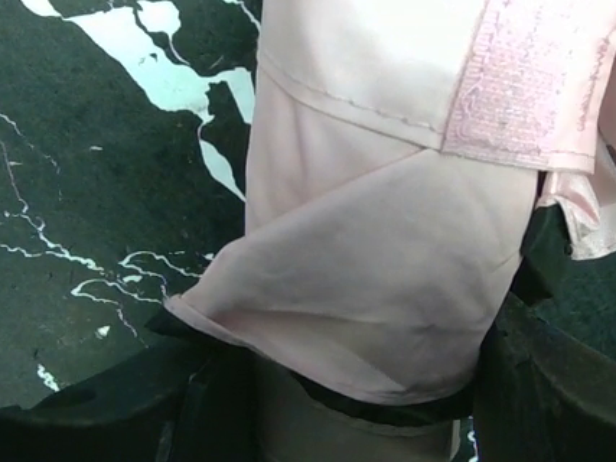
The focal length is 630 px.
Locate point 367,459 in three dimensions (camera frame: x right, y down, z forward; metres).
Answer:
(0.011, 0.040, 0.110)

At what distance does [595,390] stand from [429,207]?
1.25 inches

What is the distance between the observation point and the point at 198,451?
0.08 meters

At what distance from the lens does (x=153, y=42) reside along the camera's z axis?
13.0 cm

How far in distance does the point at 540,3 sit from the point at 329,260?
0.04m

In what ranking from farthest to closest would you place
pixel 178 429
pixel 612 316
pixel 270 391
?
pixel 612 316 > pixel 270 391 > pixel 178 429

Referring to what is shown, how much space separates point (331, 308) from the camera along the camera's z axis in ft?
0.29

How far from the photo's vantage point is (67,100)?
5.25 inches

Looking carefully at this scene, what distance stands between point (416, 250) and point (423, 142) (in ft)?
0.05

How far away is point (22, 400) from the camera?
0.523ft

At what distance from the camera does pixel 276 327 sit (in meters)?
0.09

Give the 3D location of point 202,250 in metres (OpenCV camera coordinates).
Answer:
(-0.024, 0.004, 0.148)

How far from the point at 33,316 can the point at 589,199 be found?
123 mm

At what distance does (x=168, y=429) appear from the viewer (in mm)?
71

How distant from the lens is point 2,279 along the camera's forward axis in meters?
0.15

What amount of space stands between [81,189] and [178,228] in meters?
0.02

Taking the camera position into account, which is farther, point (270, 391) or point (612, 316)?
point (612, 316)

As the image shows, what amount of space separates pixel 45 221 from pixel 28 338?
0.098 feet

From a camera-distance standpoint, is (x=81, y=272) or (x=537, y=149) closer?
(x=537, y=149)

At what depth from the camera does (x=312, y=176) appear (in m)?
0.09

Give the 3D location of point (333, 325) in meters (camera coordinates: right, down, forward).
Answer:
(0.004, 0.014, 0.091)

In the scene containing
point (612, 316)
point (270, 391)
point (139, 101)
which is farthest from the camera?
point (612, 316)

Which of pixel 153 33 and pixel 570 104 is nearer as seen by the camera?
pixel 570 104
